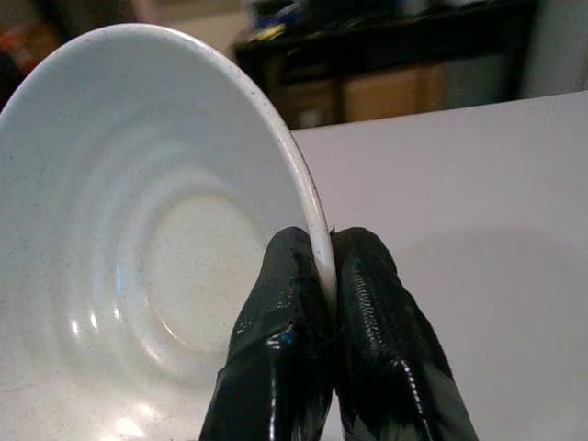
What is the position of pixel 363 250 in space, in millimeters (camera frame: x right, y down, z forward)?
(14, 7, 76)

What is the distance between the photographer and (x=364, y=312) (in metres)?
0.064

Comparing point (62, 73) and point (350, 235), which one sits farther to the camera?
point (62, 73)

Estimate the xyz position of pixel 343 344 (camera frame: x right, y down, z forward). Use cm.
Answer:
(0.9, 2.2, 6.5)

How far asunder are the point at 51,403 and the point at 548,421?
0.245 m

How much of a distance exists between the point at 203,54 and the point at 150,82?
0.039m

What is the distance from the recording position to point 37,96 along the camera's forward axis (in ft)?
0.428

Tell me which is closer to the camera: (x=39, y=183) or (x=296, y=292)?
(x=296, y=292)

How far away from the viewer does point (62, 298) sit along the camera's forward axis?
0.520 feet

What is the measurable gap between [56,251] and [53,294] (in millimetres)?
18

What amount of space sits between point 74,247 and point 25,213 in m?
0.022

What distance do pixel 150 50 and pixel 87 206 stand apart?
0.260 feet

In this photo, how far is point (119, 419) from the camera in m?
0.145

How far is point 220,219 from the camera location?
138 millimetres

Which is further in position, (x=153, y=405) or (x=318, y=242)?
(x=153, y=405)

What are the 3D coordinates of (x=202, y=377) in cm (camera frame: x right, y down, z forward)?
(-3.4, 6.1, 14.1)

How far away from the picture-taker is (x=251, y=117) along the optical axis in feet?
0.316

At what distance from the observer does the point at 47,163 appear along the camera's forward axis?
0.479ft

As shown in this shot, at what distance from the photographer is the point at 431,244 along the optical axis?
0.346m

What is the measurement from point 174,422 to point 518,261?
292 mm

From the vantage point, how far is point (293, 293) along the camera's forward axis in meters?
0.066
